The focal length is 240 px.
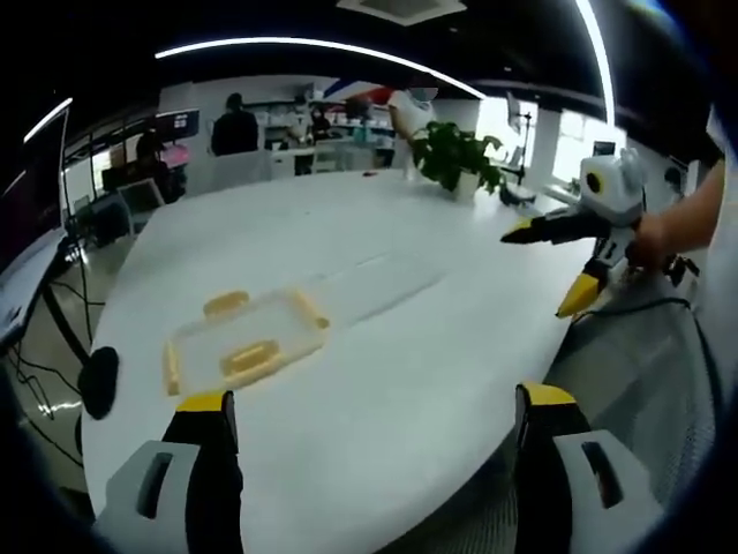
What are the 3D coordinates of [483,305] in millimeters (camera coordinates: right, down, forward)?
(156, 39, 327)

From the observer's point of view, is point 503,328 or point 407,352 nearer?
point 407,352

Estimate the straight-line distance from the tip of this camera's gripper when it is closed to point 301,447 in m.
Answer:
0.106

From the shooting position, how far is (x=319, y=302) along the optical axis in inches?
12.12

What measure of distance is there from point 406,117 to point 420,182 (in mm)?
838

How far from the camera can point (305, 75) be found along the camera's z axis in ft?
11.017

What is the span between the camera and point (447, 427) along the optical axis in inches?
6.99

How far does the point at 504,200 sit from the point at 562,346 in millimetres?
828

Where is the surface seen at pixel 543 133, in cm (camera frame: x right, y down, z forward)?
(358.0, -307.4, 358.5)

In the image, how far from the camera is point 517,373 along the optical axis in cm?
22.5

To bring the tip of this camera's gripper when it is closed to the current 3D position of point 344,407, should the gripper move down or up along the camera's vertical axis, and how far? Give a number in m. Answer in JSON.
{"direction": "down", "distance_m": 0.062}

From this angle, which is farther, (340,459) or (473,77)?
(473,77)

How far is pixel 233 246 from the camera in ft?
1.390

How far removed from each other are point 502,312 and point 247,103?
4893 millimetres

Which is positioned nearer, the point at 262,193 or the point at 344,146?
the point at 262,193

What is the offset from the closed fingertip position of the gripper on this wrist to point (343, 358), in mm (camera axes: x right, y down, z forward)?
(-30, 31, 114)

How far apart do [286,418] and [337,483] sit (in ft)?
0.234

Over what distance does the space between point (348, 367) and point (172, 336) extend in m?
0.229

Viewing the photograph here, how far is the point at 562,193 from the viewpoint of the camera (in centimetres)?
348.4

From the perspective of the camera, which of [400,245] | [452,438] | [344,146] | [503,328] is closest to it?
[452,438]

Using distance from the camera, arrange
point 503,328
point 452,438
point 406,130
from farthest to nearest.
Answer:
point 406,130, point 503,328, point 452,438

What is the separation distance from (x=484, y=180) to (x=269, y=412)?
0.894 m

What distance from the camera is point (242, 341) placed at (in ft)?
0.787

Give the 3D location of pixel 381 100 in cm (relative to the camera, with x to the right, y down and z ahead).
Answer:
(12.7, -376.2, 421.9)

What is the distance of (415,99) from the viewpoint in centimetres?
149.6

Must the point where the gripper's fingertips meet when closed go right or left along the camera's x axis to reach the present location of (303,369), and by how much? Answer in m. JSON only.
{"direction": "left", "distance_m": 0.067}

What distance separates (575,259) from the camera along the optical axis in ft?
1.698
